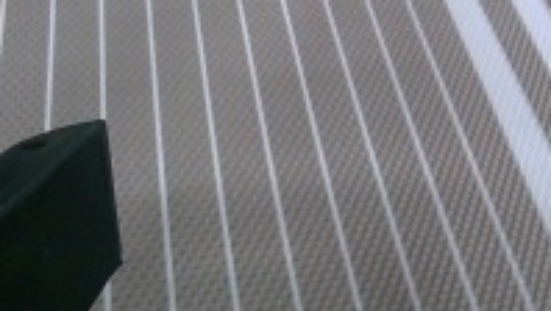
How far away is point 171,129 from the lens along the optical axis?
154 mm

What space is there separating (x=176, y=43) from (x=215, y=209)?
0.173 feet

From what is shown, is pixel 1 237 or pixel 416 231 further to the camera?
pixel 416 231

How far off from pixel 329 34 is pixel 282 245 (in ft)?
0.221

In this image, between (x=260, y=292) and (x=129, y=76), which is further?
(x=129, y=76)

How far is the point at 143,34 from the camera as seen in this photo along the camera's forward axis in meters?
0.171

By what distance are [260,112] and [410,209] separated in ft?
0.150

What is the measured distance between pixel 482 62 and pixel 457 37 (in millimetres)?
11

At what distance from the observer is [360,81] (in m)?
0.165

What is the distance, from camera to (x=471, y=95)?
0.537 feet

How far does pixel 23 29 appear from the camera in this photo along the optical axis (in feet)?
0.558

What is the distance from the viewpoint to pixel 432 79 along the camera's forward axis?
0.546 feet

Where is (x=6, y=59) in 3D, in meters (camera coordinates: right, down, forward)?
(-0.069, -0.025, 0.164)

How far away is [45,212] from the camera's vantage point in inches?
3.01

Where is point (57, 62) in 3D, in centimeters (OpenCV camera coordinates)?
(-5.6, -2.5, 16.4)

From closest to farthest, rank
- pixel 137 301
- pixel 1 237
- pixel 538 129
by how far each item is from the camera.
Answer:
pixel 1 237
pixel 137 301
pixel 538 129

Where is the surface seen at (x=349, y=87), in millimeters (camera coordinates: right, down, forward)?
(20, -19, 164)

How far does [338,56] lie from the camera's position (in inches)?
6.66

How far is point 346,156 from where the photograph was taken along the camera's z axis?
15.2 cm

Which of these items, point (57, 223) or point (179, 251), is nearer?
point (57, 223)

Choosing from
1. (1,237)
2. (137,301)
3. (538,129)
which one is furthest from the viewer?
(538,129)
